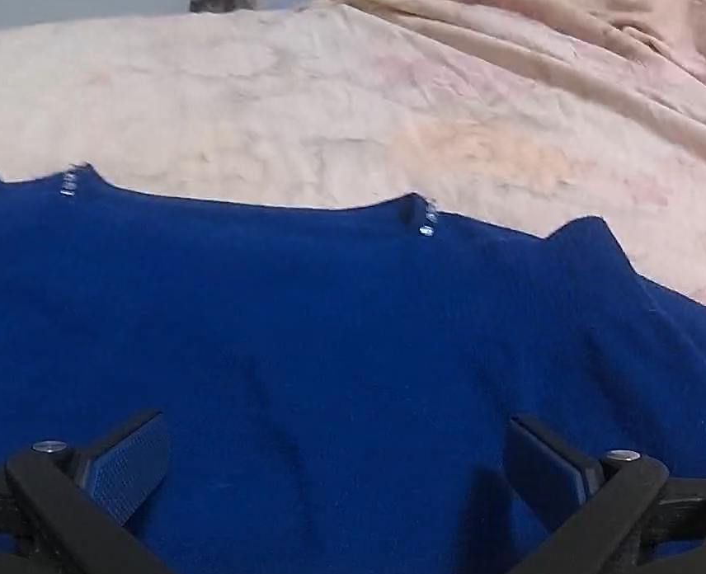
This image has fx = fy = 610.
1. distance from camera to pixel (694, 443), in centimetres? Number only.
17.5
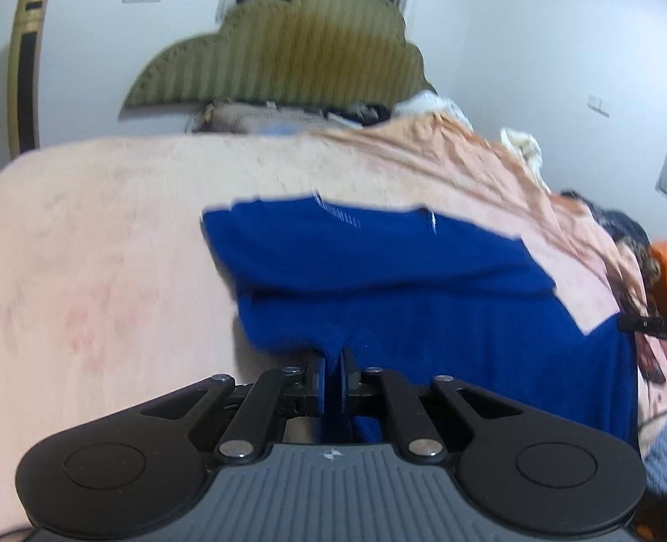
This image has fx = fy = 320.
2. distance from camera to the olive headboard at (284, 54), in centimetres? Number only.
128.7
